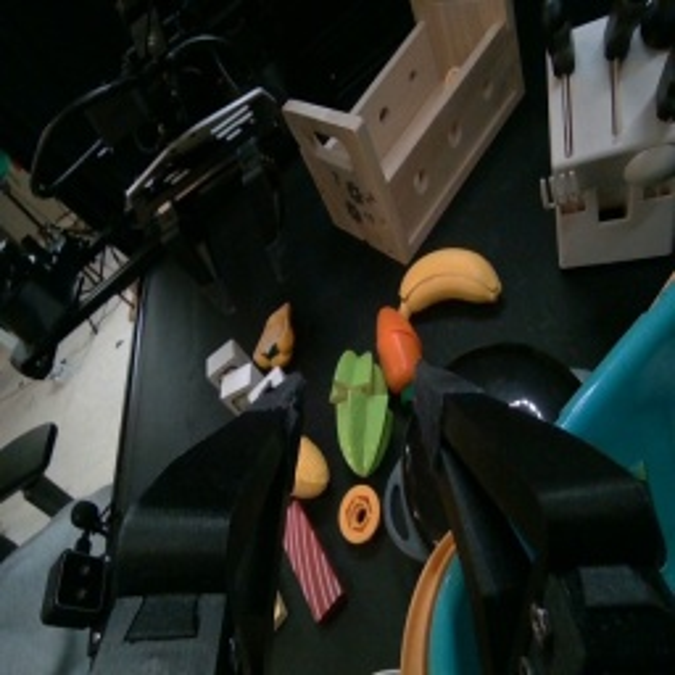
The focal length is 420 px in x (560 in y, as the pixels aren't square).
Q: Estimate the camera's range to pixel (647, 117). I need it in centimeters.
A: approx. 24.5 centimeters
